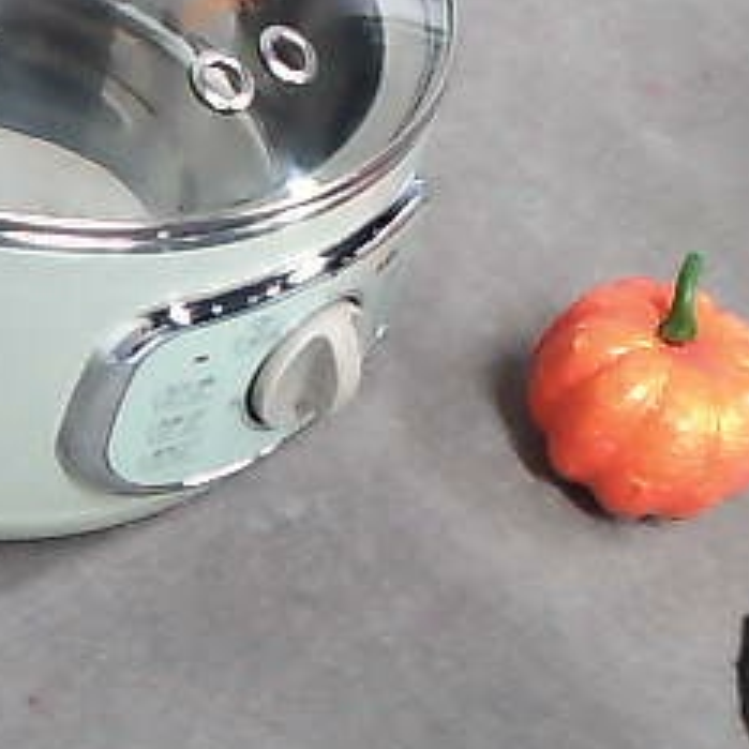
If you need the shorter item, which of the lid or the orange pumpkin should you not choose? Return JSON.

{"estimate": "the lid"}

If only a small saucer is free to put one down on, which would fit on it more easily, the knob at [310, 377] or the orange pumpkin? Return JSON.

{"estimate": "the knob"}

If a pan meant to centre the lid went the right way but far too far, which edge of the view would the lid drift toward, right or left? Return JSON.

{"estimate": "right"}

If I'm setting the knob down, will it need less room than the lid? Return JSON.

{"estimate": "yes"}

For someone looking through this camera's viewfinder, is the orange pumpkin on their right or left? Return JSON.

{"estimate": "right"}

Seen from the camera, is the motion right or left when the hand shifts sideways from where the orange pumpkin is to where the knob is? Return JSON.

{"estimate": "left"}

